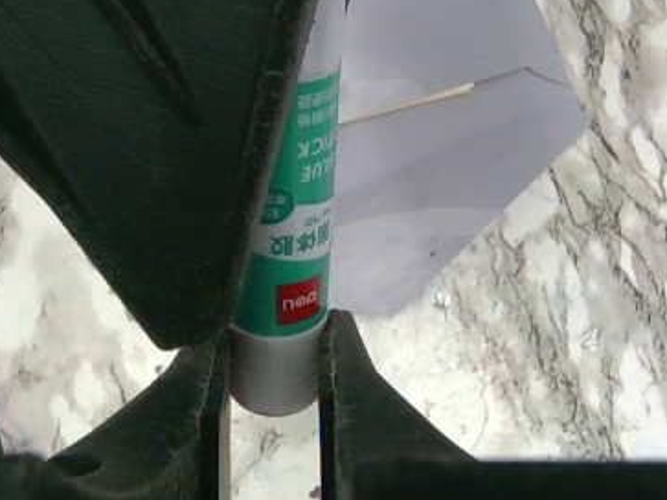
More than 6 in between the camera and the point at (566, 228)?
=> Yes
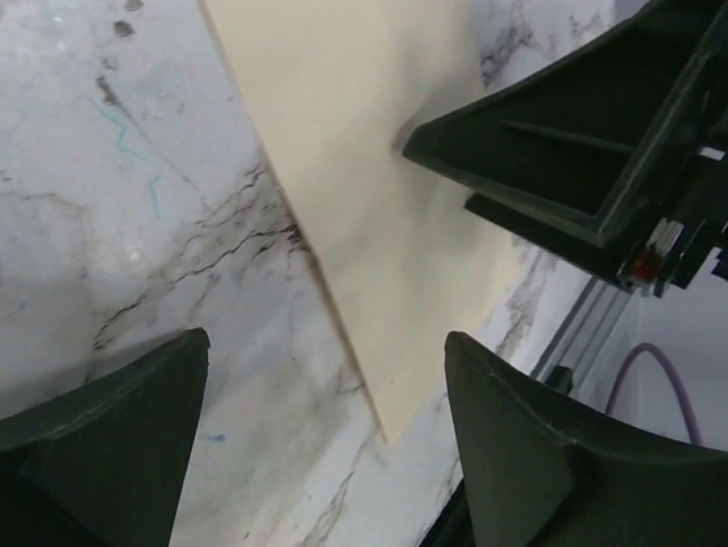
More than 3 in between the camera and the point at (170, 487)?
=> Yes
